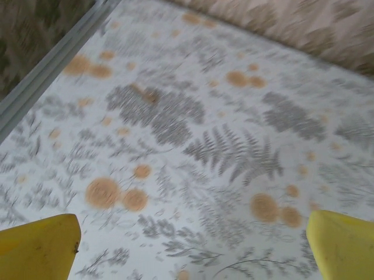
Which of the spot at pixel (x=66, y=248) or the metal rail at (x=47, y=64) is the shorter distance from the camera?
the spot at pixel (x=66, y=248)
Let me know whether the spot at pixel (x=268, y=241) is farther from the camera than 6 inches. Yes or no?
yes
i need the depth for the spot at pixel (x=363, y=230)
roughly 2.9 inches
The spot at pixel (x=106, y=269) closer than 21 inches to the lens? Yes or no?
yes
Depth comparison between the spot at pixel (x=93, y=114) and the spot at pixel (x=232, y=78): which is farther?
the spot at pixel (x=232, y=78)
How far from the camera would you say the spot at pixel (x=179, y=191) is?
roughly 11.9 inches
